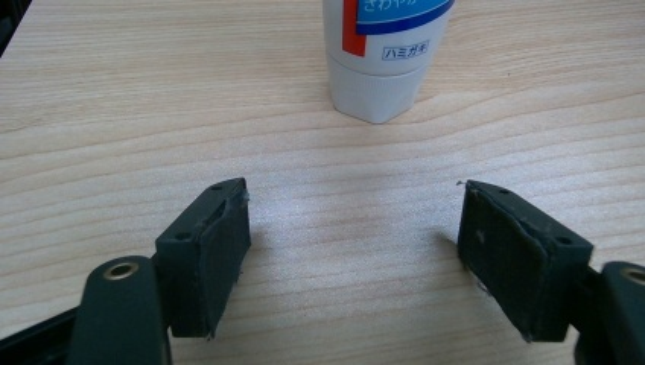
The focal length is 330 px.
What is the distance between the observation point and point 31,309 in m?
0.10

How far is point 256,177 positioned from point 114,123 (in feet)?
0.21

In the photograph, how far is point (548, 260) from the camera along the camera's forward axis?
6.2cm

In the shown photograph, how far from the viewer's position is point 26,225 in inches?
4.32

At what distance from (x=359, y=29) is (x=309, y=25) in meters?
0.07

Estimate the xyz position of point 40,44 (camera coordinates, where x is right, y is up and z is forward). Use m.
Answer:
(-0.132, 0.065, 0.153)

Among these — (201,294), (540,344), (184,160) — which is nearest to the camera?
(201,294)

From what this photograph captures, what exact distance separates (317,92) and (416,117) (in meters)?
0.04

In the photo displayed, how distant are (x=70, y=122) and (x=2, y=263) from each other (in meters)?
0.06

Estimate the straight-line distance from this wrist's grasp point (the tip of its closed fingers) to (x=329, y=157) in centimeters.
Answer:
2.1

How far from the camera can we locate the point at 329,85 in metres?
0.14

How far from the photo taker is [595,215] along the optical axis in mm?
111

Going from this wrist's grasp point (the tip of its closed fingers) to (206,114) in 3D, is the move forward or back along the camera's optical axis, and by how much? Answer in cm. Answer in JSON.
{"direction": "forward", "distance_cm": 2.0}

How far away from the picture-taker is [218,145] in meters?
0.13

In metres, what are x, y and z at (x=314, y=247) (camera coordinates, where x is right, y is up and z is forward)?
(-0.003, -0.021, 0.106)

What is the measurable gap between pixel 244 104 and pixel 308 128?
2.9 cm

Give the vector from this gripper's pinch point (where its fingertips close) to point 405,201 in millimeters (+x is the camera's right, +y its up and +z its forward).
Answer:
(19, 1, 0)

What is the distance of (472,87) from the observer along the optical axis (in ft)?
0.46

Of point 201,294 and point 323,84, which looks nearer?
point 201,294

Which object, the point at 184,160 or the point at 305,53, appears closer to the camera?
the point at 184,160

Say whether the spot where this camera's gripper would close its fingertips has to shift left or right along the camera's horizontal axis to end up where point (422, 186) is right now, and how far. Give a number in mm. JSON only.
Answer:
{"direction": "right", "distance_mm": 26}

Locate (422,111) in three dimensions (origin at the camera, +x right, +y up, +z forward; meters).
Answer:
(0.040, 0.029, 0.134)

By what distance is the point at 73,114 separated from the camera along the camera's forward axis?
0.436ft

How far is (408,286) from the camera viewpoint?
0.329ft

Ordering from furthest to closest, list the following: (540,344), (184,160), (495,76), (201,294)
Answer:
1. (495,76)
2. (184,160)
3. (540,344)
4. (201,294)

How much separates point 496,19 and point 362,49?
10.6cm

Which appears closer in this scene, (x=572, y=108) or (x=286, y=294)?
(x=286, y=294)
